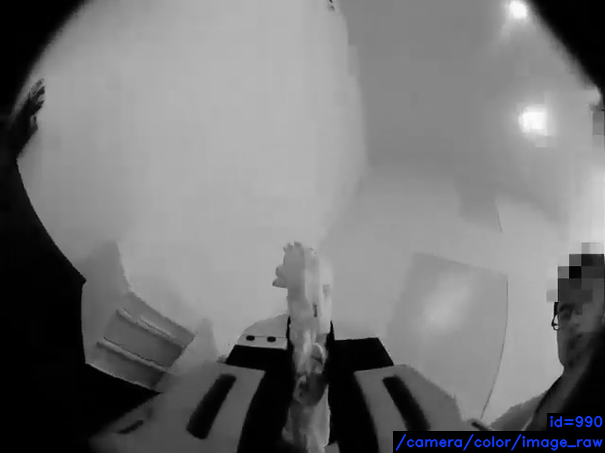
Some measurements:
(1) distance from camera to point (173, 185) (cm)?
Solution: 40.3 centimetres
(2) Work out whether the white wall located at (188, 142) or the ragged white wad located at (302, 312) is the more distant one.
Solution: the white wall
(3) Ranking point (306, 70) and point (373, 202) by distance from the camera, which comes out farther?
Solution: point (373, 202)
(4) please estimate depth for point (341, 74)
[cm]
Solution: 91.8 centimetres
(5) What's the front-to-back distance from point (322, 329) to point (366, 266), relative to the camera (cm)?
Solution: 86.7 centimetres
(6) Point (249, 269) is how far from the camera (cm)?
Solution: 70.6 centimetres
